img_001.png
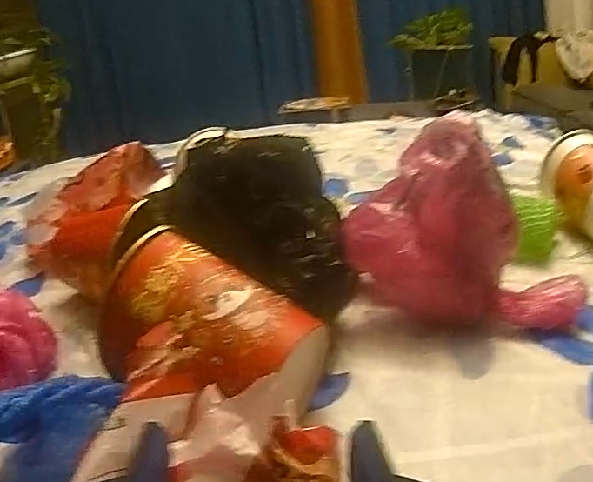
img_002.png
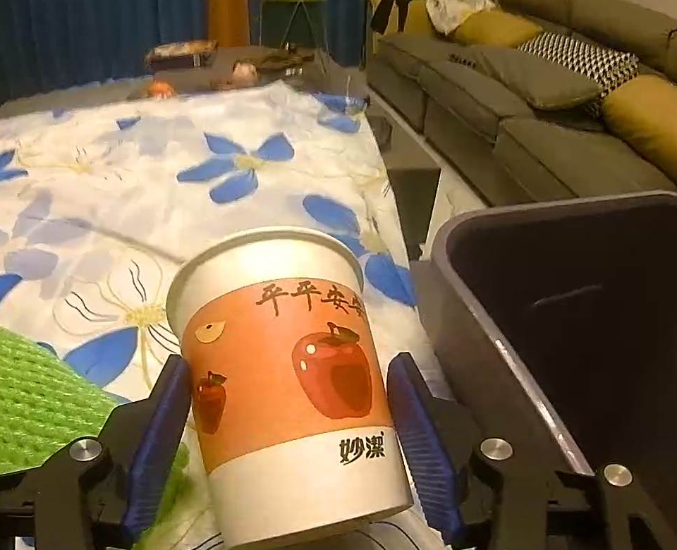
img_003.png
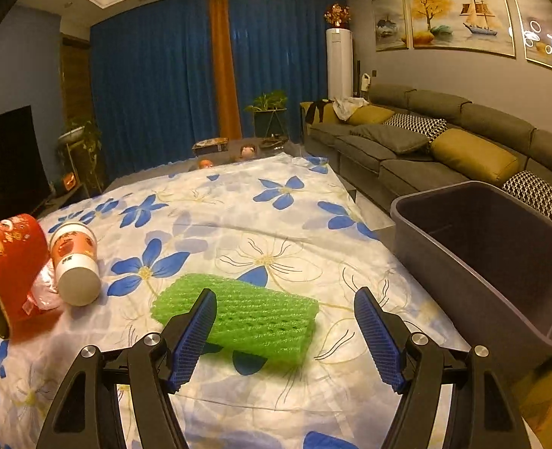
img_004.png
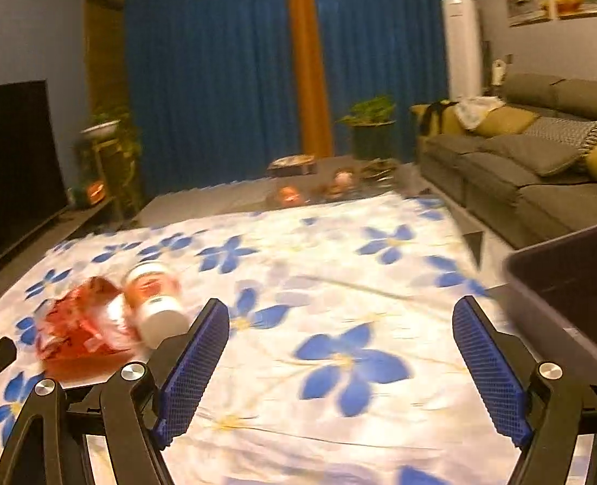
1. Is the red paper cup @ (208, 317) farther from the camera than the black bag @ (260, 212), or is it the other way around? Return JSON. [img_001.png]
{"result": "black bag"}
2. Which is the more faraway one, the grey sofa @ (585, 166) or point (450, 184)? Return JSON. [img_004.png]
{"result": "point (450, 184)"}
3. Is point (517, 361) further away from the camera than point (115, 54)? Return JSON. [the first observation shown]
{"result": false}
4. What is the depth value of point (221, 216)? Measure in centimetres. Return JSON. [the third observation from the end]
{"result_cm": 26.1}
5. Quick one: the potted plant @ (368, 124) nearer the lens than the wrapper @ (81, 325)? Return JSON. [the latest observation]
{"result": false}
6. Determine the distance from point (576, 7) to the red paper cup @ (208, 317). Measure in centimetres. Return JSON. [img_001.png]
{"result_cm": 345.8}
